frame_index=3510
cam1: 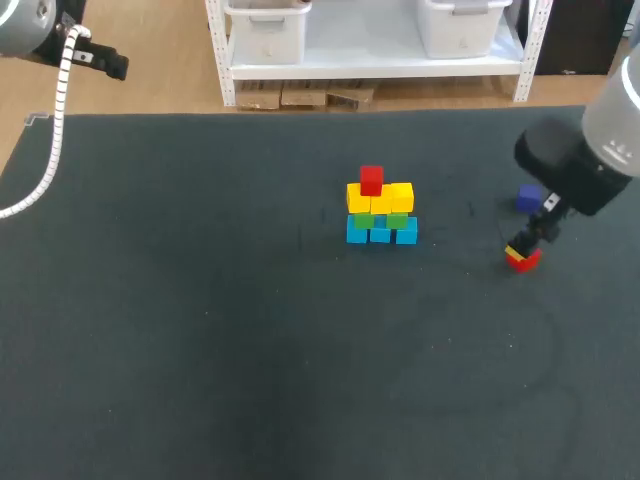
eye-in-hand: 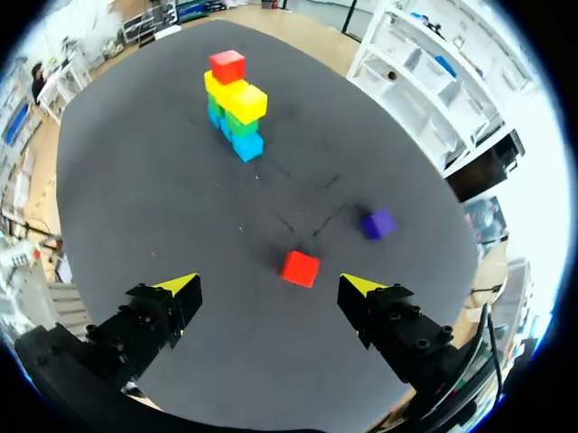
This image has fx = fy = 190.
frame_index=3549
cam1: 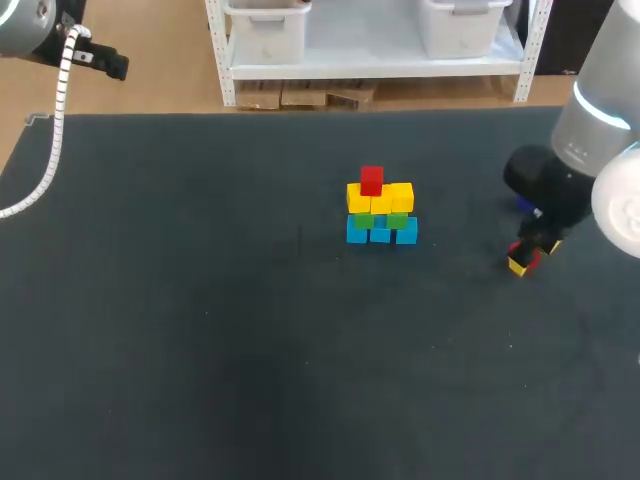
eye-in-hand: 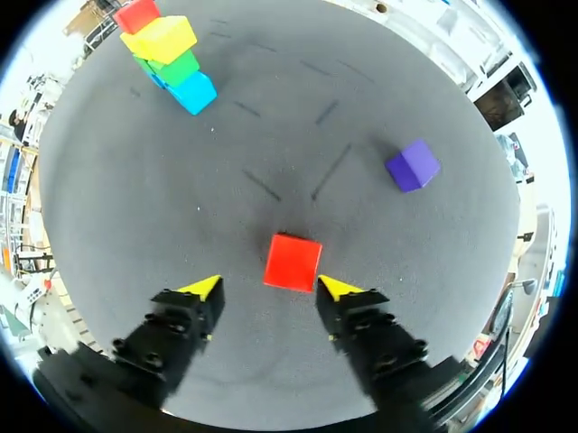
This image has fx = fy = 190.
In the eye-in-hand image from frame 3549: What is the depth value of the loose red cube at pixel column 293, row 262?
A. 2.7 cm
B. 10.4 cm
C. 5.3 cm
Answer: B
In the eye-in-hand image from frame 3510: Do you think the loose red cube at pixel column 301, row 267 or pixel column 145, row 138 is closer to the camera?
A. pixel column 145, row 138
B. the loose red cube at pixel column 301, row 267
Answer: B
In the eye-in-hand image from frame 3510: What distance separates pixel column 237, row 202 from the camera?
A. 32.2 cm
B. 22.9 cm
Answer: B
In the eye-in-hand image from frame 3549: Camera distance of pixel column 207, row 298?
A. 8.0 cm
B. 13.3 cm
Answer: A
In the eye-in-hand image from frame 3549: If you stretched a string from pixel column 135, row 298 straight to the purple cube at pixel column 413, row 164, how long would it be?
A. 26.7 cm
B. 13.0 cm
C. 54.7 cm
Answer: A
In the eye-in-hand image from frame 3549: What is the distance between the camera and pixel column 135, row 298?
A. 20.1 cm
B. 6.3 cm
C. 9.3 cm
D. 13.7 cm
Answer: D
